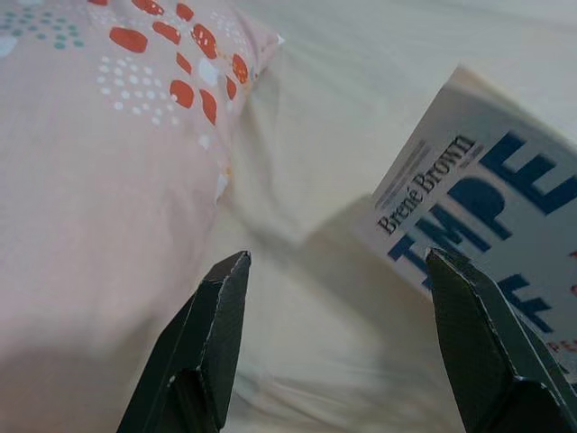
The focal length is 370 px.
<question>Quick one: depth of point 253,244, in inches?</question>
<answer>13.6 inches</answer>
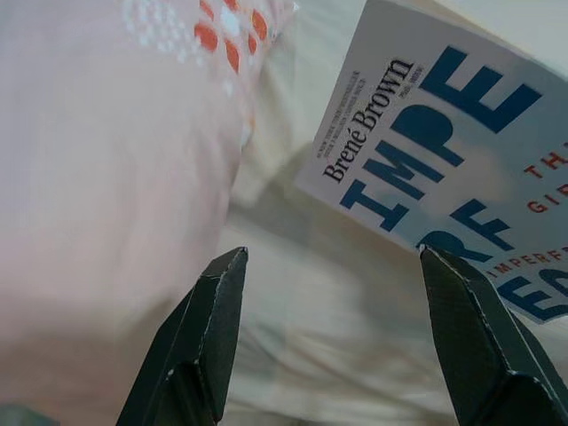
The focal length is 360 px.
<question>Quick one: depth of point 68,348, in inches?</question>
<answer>6.3 inches</answer>
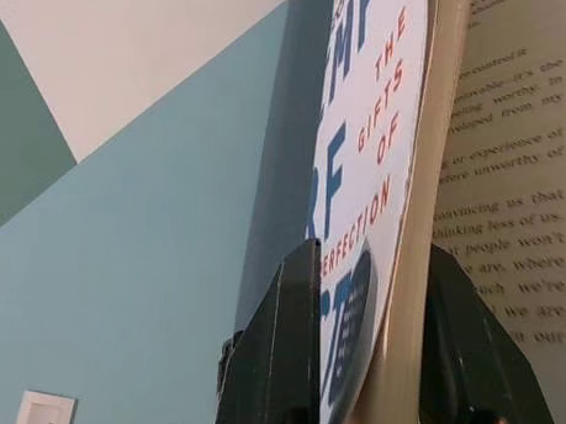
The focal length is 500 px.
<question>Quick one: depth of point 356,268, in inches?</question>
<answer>3.6 inches</answer>
